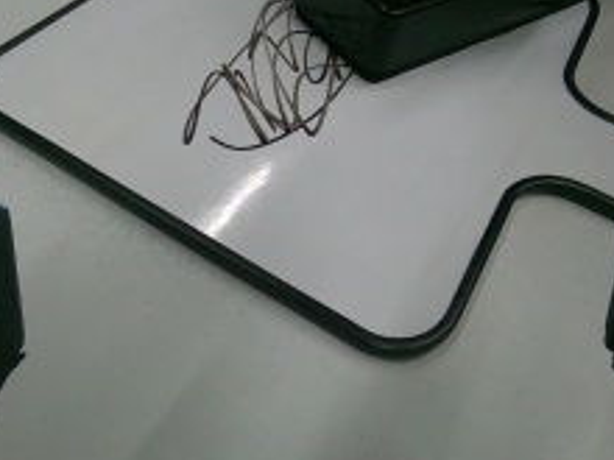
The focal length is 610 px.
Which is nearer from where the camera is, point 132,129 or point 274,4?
point 132,129

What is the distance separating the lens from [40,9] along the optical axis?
21.0cm

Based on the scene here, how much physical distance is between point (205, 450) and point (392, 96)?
128 mm

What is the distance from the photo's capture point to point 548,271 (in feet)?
0.57

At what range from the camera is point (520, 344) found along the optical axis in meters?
0.16

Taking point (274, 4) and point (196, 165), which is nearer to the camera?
point (196, 165)

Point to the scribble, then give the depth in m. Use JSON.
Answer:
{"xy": [269, 87], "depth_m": 0.198}

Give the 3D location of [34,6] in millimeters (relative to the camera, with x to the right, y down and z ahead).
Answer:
(-100, -82, 210)

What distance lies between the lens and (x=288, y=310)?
155mm

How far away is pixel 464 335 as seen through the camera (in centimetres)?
15.9

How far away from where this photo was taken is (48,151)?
16.9cm

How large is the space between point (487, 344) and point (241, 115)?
9.7 centimetres

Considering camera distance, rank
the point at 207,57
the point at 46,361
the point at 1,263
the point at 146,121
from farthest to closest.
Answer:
1. the point at 207,57
2. the point at 146,121
3. the point at 46,361
4. the point at 1,263

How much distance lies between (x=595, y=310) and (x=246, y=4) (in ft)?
0.51

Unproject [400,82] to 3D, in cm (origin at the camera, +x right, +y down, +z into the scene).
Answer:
(3.2, -5.1, 20.9)

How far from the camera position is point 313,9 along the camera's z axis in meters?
0.21

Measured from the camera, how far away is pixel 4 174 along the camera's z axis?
0.17 m

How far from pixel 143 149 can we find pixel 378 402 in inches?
3.77
